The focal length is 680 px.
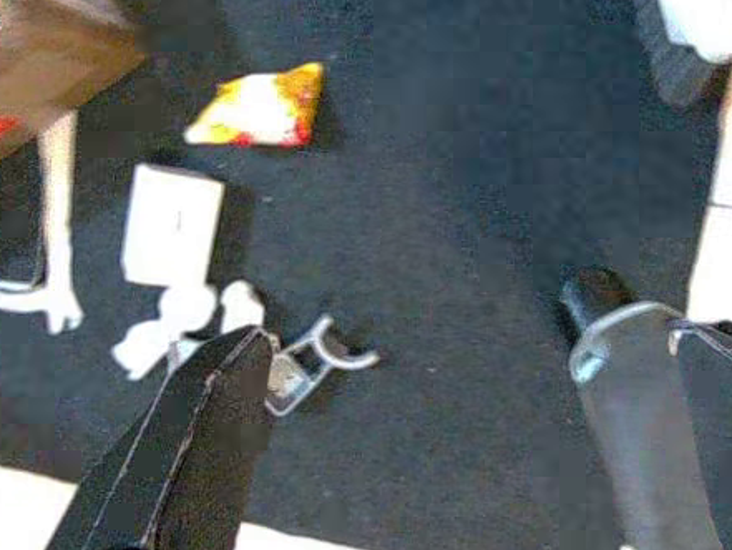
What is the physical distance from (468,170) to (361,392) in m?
0.24

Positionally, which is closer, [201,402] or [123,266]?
[201,402]

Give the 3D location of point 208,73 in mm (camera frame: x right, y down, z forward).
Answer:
(-149, -192, 655)

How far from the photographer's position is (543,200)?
601 millimetres

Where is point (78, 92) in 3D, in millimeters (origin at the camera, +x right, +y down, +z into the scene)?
(-271, -174, 663)

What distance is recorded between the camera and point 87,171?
701 mm

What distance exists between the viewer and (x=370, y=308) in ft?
2.14

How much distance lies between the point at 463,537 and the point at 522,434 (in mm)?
125

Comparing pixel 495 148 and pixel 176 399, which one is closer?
pixel 176 399

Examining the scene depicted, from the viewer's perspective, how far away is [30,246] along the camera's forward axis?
0.73m

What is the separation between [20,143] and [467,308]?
0.47m

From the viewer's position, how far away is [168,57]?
663 mm

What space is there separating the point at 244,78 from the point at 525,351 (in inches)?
14.13

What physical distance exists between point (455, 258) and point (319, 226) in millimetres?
133

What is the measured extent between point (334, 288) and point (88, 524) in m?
0.59

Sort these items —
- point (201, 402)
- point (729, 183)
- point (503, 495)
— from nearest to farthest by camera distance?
point (201, 402)
point (729, 183)
point (503, 495)

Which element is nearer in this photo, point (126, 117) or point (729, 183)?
point (729, 183)

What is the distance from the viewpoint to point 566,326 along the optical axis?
0.61 meters

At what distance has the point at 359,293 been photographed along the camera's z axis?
0.65 meters

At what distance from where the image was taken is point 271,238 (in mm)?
662

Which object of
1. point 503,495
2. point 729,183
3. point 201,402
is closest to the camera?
point 201,402

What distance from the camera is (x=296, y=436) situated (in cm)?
69.3

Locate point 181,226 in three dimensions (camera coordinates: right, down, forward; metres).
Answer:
(-0.164, -0.044, 0.624)
